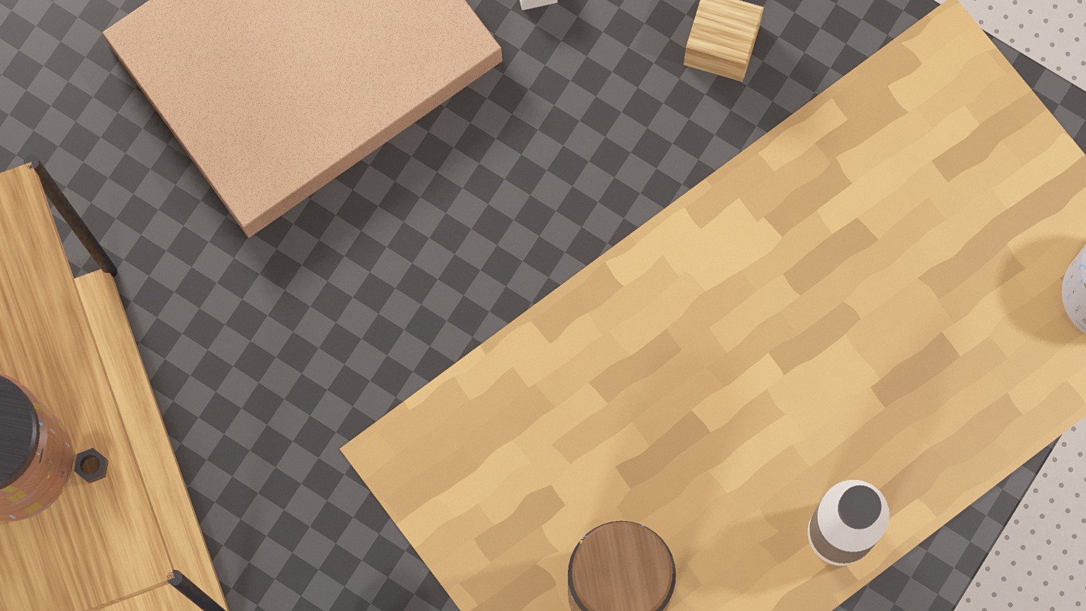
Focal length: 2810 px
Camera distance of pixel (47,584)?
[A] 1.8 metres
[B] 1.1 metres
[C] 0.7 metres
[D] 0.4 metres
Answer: A
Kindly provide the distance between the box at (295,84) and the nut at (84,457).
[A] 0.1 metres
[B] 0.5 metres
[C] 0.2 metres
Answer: B
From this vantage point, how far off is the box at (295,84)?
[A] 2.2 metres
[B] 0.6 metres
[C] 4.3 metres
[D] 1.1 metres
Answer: A
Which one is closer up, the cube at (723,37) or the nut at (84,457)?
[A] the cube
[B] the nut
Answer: B
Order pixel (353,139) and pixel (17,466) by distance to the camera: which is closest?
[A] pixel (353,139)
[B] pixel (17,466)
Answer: B
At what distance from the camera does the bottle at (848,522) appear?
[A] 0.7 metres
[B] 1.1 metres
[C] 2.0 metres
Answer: C
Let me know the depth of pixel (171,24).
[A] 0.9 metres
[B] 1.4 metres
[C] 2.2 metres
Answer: C
